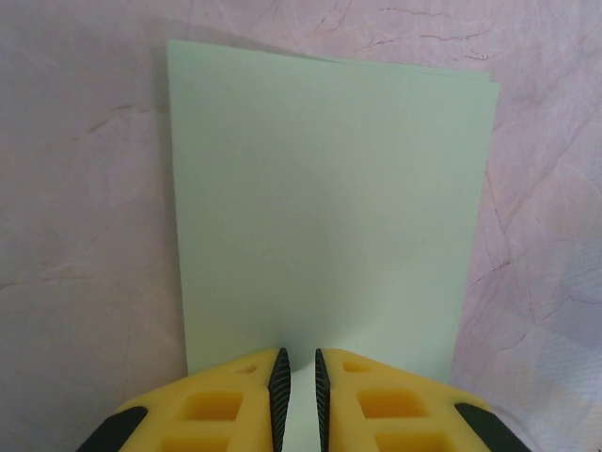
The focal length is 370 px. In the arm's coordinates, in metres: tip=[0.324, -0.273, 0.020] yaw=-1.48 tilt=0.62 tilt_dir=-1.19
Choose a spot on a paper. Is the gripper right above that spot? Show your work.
Paper: at (329, 178)
Going straight down, the gripper lands at: (291, 360)
Gap right in the image ≈ 0.010 m
Gap up in the image ≈ 0.046 m
Image right, in the arm's axes = (cos(yaw), sin(yaw)) = (cos(-1.48), sin(-1.48)) = (0.091, -0.996)
Image up, in the arm's axes = (-sin(yaw), cos(yaw)) = (0.996, 0.091)
Move = gap right × image right + gap up × image up = 0.010 × (0.091, -0.996) + 0.046 × (0.996, 0.091) = (0.047, -0.006) m
Target = tip + move = (0.324, -0.273) + (0.047, -0.006) = (0.371, -0.279) m
Distance to move = √(0.047² + (-0.006)²) = 0.047 m
Lined up (within 0.02 m)? 0.047 ≥ 0.02, so no
